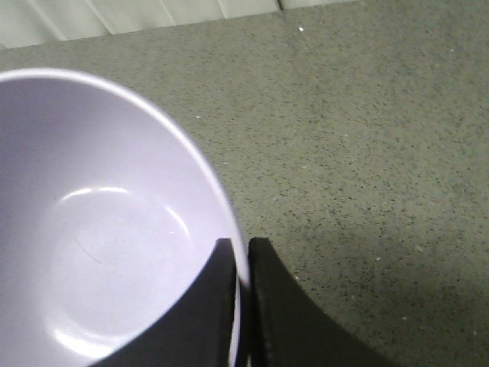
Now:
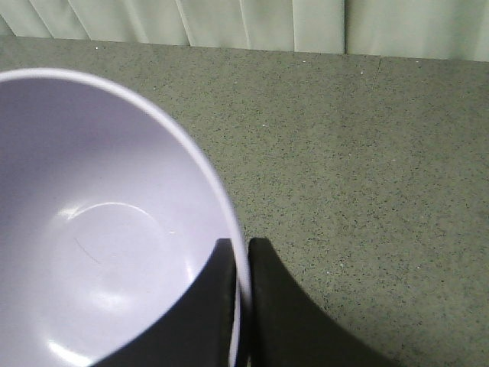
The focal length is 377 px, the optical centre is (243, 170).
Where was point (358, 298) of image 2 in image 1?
hidden
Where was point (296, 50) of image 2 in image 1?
[225, 16]
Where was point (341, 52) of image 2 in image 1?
[275, 9]
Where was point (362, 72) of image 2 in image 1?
[301, 29]
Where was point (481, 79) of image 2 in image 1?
[441, 11]
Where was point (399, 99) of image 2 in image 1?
[347, 56]
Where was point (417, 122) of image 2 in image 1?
[370, 82]
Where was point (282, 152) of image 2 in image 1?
[219, 148]
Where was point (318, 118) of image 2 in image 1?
[256, 98]
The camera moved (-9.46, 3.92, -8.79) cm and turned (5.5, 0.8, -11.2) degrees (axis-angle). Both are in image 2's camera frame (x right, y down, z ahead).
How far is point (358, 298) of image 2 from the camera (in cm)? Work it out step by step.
In image 1: hidden, so can't triangulate
Depth: about 42.0 cm
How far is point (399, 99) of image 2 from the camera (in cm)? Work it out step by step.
In image 1: (347, 56)
Lens distortion: small
Without the rotation = (347, 56) rotated by (-5.5, -0.8, 11.2) degrees = (355, 116)
Shift in x = 355 - 399 = -44 px
Pixels from centre = 355 - 243 = 112 px
Depth = (focal length * move right - pixels from centre * move ahead) / shift = (377 * (-9.46) - 112 * (-8.79)) / (-44) = (-3566.42 - (-984.48)) / (-44) = -2581.94 / (-44) = 58.7 cm
